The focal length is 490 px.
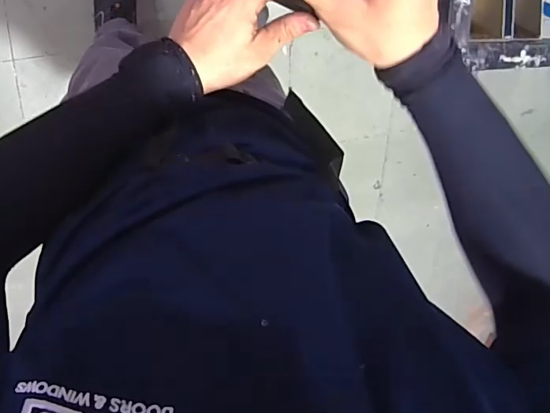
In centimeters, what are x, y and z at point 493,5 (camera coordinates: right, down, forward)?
(34.5, -28.5, 64.2)

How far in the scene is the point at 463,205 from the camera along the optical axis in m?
0.346

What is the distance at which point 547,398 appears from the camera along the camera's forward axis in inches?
9.41

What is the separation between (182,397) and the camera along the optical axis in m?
0.185

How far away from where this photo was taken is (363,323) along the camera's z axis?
23.9cm

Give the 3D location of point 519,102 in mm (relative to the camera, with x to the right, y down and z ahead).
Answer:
(1119, -414, 1968)

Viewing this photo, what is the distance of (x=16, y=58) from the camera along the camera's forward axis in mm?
1127

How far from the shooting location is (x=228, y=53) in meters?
0.376

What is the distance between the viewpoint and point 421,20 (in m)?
0.263

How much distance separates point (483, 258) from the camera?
1.163 feet

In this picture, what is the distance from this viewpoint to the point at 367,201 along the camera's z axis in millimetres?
1872
